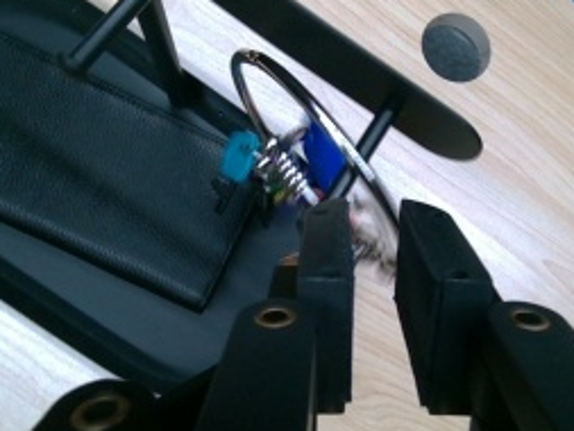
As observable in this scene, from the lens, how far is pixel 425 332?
7.9 cm

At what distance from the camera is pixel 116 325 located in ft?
0.958

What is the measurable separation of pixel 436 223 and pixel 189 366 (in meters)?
0.232

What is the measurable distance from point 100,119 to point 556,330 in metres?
0.277

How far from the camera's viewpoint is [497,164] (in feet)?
1.063

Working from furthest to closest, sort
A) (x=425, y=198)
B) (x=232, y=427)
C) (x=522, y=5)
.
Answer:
1. (x=522, y=5)
2. (x=425, y=198)
3. (x=232, y=427)

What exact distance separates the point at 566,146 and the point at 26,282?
356 millimetres

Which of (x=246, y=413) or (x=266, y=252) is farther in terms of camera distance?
(x=266, y=252)

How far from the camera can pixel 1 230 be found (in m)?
0.295

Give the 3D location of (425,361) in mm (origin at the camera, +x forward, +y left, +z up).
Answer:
(80, -23, -24)

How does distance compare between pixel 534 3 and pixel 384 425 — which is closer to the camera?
pixel 384 425

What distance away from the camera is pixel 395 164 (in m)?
0.319

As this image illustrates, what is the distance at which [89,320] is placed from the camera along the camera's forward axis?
293 millimetres

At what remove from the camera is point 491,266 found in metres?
0.315

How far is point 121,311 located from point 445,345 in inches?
9.85

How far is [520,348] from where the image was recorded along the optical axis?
2.46 inches

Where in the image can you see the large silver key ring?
(311, 107)

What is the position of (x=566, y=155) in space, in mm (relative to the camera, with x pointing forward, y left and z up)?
(329, -195, 42)
